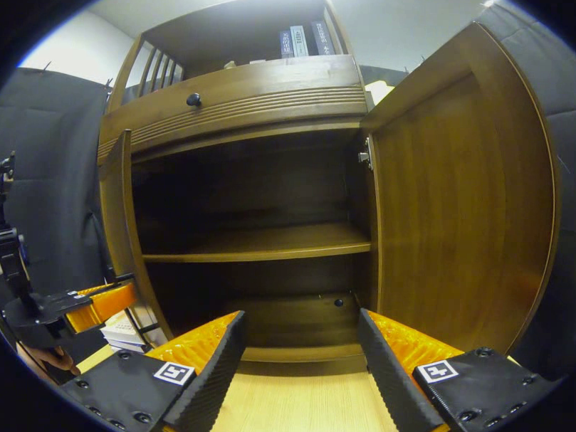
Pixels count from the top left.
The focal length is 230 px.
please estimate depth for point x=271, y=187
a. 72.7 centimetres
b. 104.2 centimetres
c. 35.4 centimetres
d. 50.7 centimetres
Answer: a
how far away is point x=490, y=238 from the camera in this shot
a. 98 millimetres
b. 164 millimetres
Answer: a
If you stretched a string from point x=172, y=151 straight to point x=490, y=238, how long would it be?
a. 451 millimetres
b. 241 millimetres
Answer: a
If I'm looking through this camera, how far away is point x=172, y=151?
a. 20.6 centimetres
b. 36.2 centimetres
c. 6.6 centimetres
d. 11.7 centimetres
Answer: b
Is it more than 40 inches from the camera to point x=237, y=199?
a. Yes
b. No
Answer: b
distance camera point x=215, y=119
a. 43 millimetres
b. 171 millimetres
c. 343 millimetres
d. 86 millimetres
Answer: c
